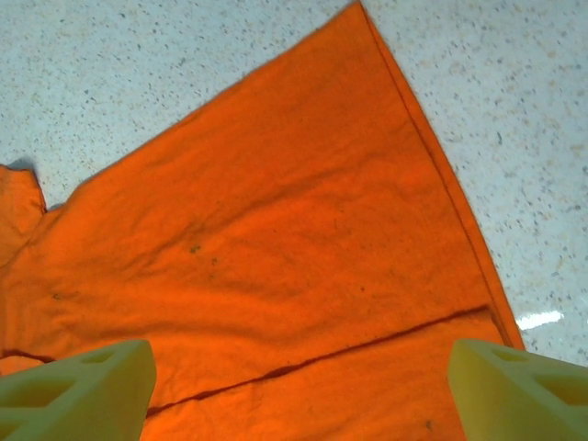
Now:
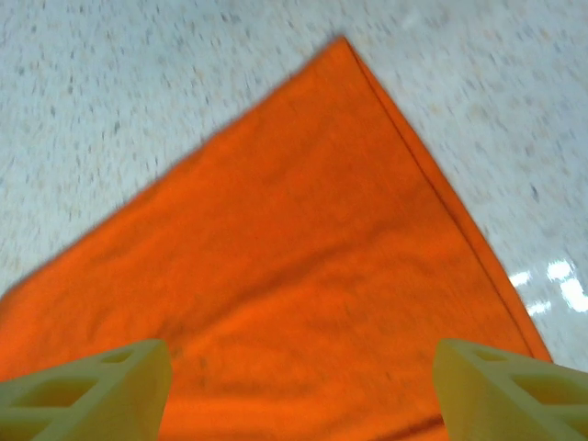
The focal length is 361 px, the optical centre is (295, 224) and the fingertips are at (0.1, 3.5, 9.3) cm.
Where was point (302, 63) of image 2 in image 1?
[326, 21]
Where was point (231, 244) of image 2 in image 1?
[252, 161]
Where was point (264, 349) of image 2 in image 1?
[264, 253]
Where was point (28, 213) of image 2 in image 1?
[106, 124]
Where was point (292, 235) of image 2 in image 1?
[300, 157]
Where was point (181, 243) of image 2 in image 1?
[214, 157]
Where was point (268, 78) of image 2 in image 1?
[299, 31]
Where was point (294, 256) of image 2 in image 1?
[299, 174]
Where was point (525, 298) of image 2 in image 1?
[484, 229]
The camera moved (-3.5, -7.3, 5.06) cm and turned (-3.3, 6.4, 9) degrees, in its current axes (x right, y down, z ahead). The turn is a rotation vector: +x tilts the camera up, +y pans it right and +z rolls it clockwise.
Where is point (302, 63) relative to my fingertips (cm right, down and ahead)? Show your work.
Match in image 1: (326, 21)
Lens distortion: small
Without the rotation = (326, 21) rotated by (3.3, -6.4, -9) degrees = (251, -7)
Parallax in y = -7 - 63 = -70 px
Pixels from centre = -7 - 224 = -231 px
Depth = (focal length * move down - pixels from centre * move ahead) / parallax = (361 * (-7.3) - (-231) * 5.06) / (-70) = (-2635.3 - (-1168.86)) / (-70) = -1466.44 / (-70) = 20.9 cm
Right of the camera = (x - centre x) * depth / focal length = (302 - 295) * 20.9 / 361 = 0.4 cm
Down from the camera = (y - centre y) * depth / focal length = (63 - 224) * 20.9 / 361 = -9.3 cm
Offset = (right, down, depth) - fingertips = (0.4, -9.3, 20.9) - (0.1, 3.5, 9.3) = (0.3, -12.8, 11.6) cm
If I closed now, would that point be between the fingertips? no
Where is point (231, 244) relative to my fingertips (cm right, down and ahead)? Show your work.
Match in image 1: (252, 161)
Lens distortion: small
Without the rotation = (252, 161) rotated by (3.3, -6.4, -9) degrees = (198, 149)
Parallax in y = 149 - 244 = -95 px
Pixels from centre = 149 - 224 = -75 px
Depth = (focal length * move down - pixels from centre * move ahead) / parallax = (361 * (-7.3) - (-75) * 5.06) / (-95) = (-2635.3 - (-379.5)) / (-95) = -2255.8 / (-95) = 23.7 cm
Right of the camera = (x - centre x) * depth / focal length = (231 - 295) * 23.7 / 361 = -4.2 cm
Down from the camera = (y - centre y) * depth / focal length = (244 - 224) * 23.7 / 361 = 1.3 cm
Offset = (right, down, depth) - fingertips = (-4.2, 1.3, 23.7) - (0.1, 3.5, 9.3) = (-4.3, -2.2, 14.4) cm
If I closed now, would that point be between the fingertips? no
